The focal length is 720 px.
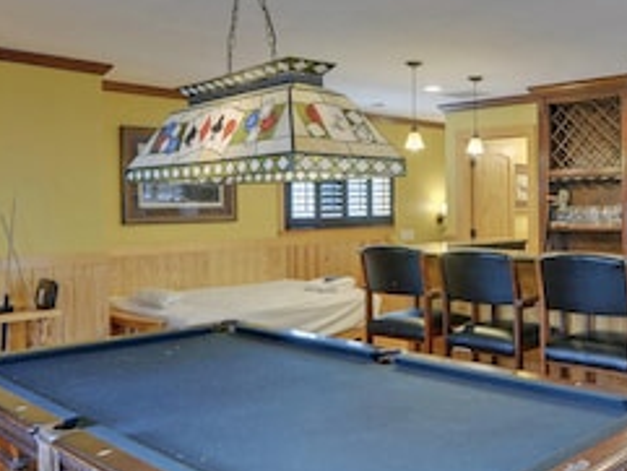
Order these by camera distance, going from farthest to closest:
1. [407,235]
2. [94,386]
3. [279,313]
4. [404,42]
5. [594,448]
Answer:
[407,235]
[279,313]
[404,42]
[94,386]
[594,448]

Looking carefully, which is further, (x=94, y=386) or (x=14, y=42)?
(x=14, y=42)

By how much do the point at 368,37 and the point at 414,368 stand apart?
236cm

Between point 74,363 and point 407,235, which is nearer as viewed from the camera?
point 74,363

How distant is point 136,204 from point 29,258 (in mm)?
1355

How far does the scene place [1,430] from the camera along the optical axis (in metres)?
2.21

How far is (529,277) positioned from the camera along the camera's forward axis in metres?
3.72

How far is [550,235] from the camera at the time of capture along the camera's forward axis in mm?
6046

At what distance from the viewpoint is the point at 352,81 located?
5709 mm

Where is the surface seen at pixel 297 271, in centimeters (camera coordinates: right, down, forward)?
(-10, 35, 725)

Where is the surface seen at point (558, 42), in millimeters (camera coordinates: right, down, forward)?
(1524, -1194, 4227)

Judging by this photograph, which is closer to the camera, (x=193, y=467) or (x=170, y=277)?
(x=193, y=467)

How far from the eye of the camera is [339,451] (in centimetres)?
176

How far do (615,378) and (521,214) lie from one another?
466 cm

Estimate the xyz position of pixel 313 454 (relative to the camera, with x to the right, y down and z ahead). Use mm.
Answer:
(13, 521, 1755)

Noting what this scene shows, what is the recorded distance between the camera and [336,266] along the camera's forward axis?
24.7 ft

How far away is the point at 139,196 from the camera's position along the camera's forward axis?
6.30 meters

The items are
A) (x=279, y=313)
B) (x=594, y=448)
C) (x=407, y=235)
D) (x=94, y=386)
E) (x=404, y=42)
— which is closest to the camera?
(x=594, y=448)

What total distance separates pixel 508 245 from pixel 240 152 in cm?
464

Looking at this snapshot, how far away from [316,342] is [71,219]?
2.86 metres

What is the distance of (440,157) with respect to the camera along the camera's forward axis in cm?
875

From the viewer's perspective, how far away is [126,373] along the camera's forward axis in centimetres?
264

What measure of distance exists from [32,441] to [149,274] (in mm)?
4367
